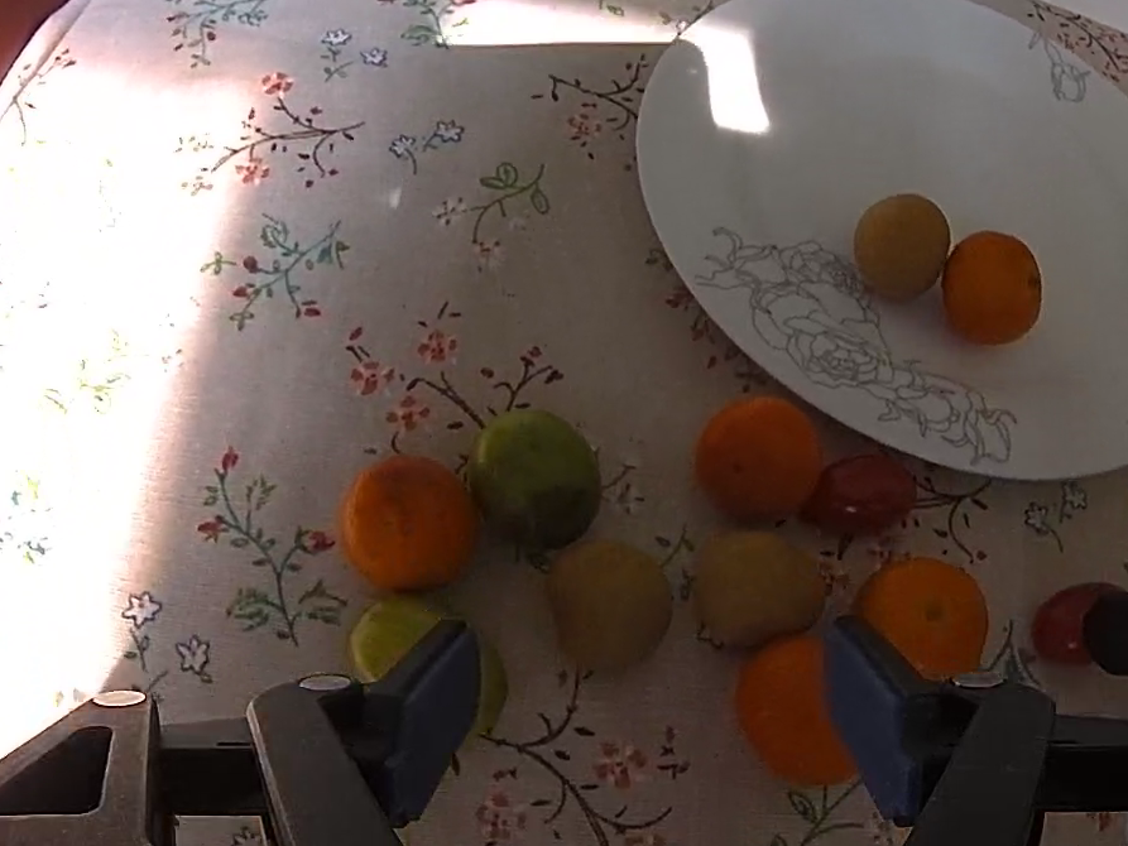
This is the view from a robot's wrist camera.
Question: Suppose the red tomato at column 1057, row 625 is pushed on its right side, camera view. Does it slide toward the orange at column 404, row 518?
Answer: yes

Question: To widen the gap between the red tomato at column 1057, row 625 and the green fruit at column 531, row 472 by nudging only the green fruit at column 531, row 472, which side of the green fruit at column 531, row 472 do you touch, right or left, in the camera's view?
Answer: right

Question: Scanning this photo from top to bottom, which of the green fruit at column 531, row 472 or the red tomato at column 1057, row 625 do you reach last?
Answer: the red tomato

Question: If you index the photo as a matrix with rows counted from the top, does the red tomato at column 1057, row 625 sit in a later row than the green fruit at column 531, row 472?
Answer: yes

